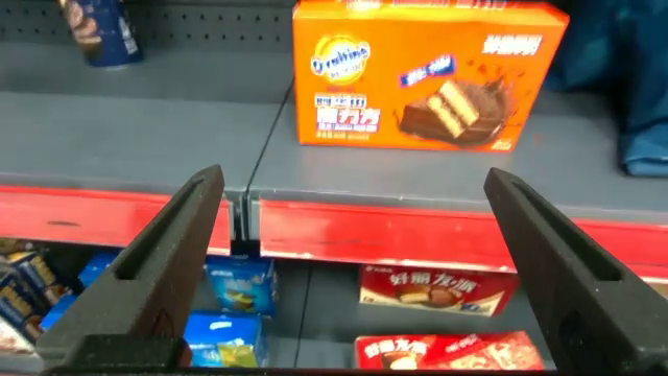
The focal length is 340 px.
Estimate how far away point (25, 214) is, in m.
0.250
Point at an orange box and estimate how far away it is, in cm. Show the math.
Pixel: (428, 72)
Edges: (295, 75), (544, 75)
Size in the image = 544 - 295 = 249 px
True size: about 18.3 cm
Distance from the camera = focal length * true size / size in the image = 340 * 18.3 / 249 = 25.0 cm
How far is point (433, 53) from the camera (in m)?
0.241
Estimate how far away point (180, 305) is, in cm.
8.7
